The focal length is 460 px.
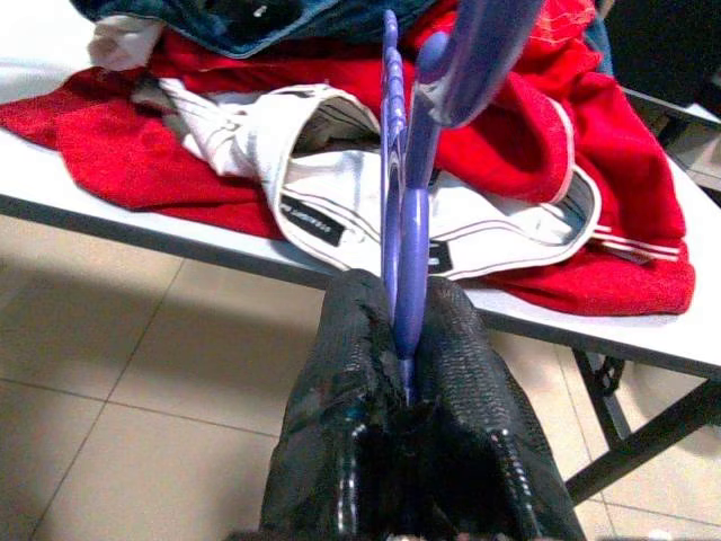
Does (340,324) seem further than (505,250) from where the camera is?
No

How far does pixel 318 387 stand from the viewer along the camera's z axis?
0.061 m

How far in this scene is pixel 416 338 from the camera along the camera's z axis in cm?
7.4

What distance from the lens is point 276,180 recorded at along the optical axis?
231 mm

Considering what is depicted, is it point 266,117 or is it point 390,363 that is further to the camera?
point 266,117

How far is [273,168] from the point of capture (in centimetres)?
23.3

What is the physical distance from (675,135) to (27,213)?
1.131 metres

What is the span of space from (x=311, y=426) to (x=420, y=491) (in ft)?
0.060

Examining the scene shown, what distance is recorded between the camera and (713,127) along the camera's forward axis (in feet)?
3.015

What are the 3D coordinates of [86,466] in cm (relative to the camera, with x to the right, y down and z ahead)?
(-47.4, 34.0, 77.7)

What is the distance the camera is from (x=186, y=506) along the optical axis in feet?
2.528

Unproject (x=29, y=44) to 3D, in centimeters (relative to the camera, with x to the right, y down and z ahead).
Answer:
(-26.5, -17.9, 36.0)

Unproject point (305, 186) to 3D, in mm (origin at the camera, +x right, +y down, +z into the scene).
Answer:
(-31, -45, 251)

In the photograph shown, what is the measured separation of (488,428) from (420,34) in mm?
273

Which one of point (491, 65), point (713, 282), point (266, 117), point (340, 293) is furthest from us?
point (713, 282)

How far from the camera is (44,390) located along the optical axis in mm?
830

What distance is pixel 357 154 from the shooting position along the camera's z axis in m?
0.274

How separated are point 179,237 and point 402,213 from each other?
0.204 m

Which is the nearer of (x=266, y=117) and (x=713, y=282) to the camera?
(x=266, y=117)

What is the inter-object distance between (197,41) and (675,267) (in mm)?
363

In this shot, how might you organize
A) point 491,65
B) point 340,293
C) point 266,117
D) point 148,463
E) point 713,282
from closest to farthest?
point 491,65
point 340,293
point 266,117
point 713,282
point 148,463

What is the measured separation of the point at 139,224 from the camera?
0.245 metres
